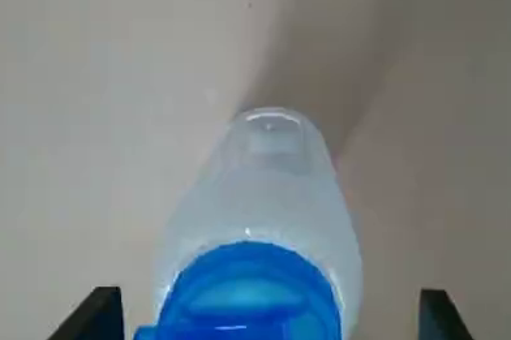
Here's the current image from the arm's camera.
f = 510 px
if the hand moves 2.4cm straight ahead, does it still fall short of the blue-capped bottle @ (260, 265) no
